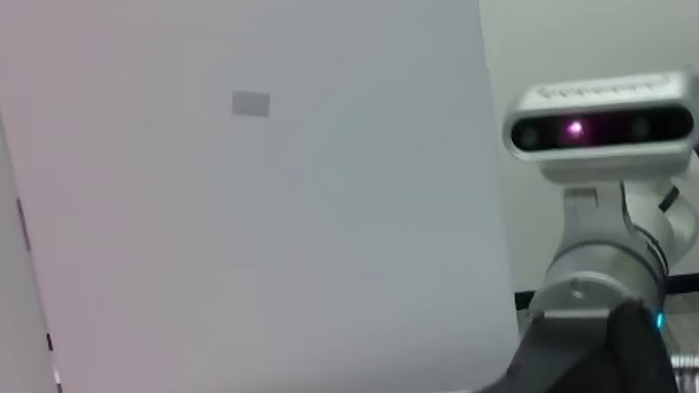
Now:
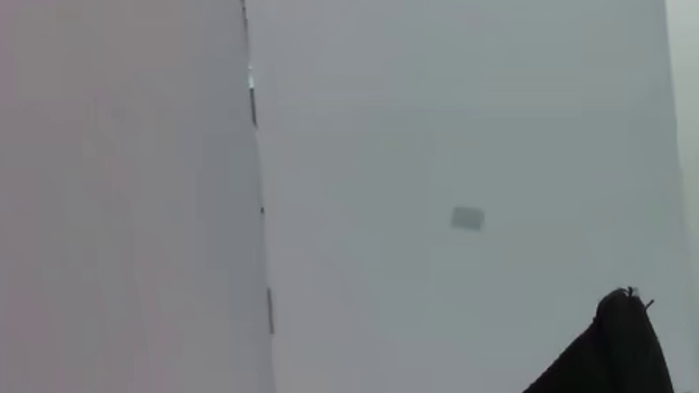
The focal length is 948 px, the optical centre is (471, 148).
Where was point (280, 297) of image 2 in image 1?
[31, 205]
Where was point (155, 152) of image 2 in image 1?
out of view
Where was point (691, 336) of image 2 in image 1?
[498, 212]
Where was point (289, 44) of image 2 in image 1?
out of view
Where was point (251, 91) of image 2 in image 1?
out of view
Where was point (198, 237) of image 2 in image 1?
out of view
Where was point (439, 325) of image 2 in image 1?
[226, 223]
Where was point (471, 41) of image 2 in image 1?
out of view
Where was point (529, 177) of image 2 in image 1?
[319, 54]
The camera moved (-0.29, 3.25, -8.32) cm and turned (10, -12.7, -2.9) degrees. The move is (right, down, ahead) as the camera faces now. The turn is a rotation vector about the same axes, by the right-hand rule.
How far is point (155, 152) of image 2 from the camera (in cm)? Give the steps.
In image 1: out of view, so can't triangulate
Estimated depth ≈ 75.6 cm
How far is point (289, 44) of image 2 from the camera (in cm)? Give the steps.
In image 1: out of view, so can't triangulate
Estimated depth ≈ 90.6 cm
